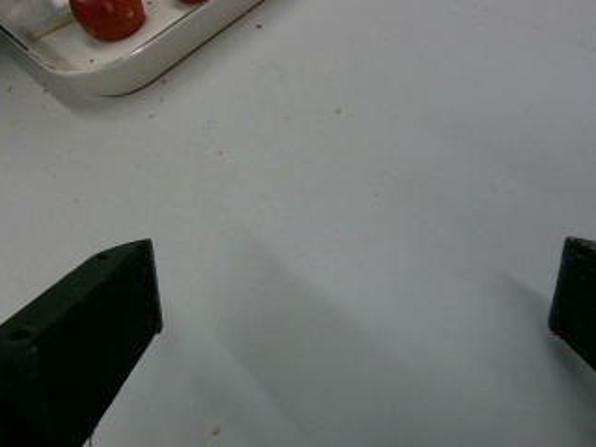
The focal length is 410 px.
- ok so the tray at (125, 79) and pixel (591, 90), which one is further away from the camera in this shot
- the tray at (125, 79)
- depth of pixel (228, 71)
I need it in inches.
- 6.9 in
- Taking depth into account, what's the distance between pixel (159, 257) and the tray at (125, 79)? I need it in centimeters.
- 8.5 cm
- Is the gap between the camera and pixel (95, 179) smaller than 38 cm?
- yes
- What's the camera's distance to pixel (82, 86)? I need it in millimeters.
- 174 mm
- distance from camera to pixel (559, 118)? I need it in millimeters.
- 129 mm
